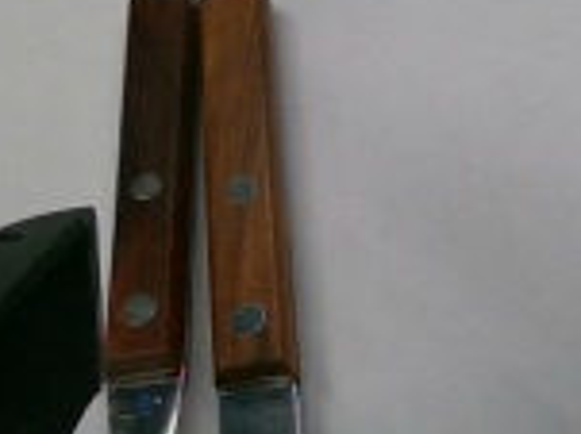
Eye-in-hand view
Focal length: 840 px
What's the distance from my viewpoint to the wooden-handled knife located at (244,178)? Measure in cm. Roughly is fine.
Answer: Roughly 15 centimetres.
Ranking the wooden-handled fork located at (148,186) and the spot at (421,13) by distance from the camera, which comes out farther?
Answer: I'd go with the spot at (421,13).
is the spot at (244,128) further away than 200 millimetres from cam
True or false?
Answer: False
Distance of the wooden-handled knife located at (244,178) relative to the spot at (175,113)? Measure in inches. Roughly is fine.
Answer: ~1 inch
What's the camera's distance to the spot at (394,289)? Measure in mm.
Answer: 146 millimetres, roughly.
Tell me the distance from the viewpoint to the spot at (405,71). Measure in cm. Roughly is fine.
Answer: Roughly 18 centimetres from the viewpoint.
